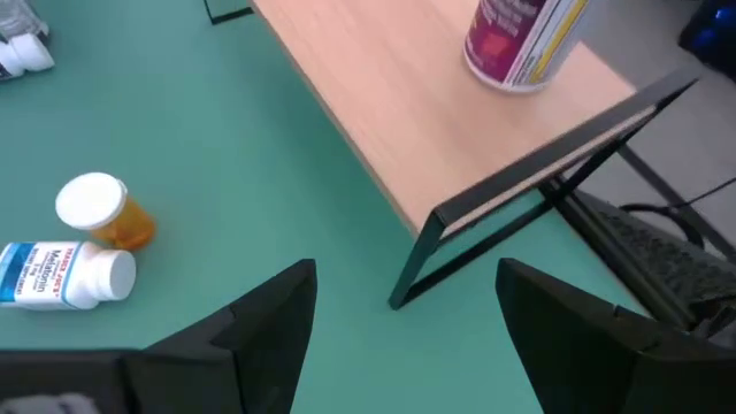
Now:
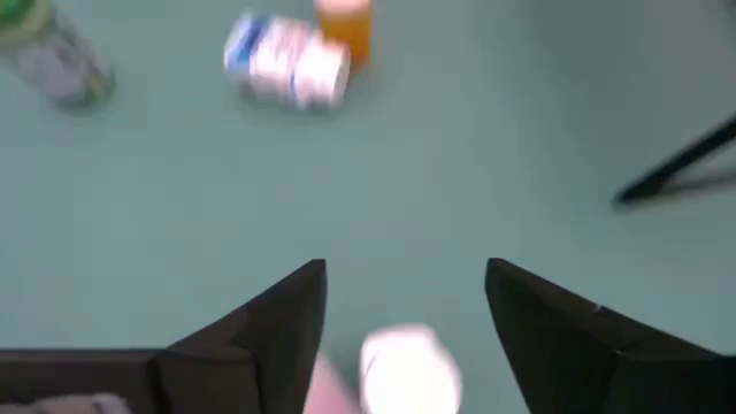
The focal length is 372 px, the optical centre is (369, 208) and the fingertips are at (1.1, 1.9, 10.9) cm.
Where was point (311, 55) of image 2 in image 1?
[79, 268]
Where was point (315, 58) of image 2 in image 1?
[84, 269]
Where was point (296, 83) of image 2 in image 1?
[70, 300]
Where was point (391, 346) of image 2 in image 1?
out of view
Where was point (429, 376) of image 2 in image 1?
out of view
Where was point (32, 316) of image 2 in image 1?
out of view
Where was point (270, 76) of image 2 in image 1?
[41, 301]
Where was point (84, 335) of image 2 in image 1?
out of view
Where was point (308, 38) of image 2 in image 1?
[74, 253]
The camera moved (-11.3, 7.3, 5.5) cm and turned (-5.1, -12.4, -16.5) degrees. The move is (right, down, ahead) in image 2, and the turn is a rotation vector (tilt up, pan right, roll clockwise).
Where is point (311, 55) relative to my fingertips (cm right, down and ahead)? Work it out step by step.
Same point in image 1: (79, 268)
Lens distortion: small
Without the rotation = (79, 268) rotated by (5.1, 12.4, 16.5) degrees = (191, 166)
Shift in x = 191 - 311 = -120 px
Pixels from centre = 191 - 369 = -178 px
Depth = (focal length * move right - pixels from centre * move ahead) / shift = (372 * (-11.3) - (-178) * 5.5) / (-120) = (-4203.6 - (-979)) / (-120) = -3224.6 / (-120) = 26.9 cm
Right of the camera = (x - centre x) * depth / focal length = (311 - 369) * 26.9 / 372 = -4.2 cm
Down from the camera = (y - centre y) * depth / focal length = (55 - 208) * 26.9 / 372 = -11.1 cm
Offset = (right, down, depth) - fingertips = (-4.2, -11.1, 26.9) - (1.1, 1.9, 10.9) = (-5.3, -13.0, 16.0) cm
Would the fingertips close on that exact spot? no
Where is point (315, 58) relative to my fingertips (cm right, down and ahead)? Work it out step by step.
Same point in image 1: (84, 269)
Lens distortion: small
Without the rotation = (84, 269) rotated by (5.1, 12.4, 16.5) degrees = (194, 168)
Shift in x = 194 - 315 = -121 px
Pixels from centre = 194 - 369 = -175 px
Depth = (focal length * move right - pixels from centre * move ahead) / shift = (372 * (-11.3) - (-175) * 5.5) / (-121) = (-4203.6 - (-962.5)) / (-121) = -3241.1 / (-121) = 26.8 cm
Right of the camera = (x - centre x) * depth / focal length = (315 - 369) * 26.8 / 372 = -3.9 cm
Down from the camera = (y - centre y) * depth / focal length = (58 - 208) * 26.8 / 372 = -10.8 cm
Offset = (right, down, depth) - fingertips = (-3.9, -10.8, 26.8) - (1.1, 1.9, 10.9) = (-5.0, -12.7, 15.9) cm
Would the fingertips close on that exact spot? no
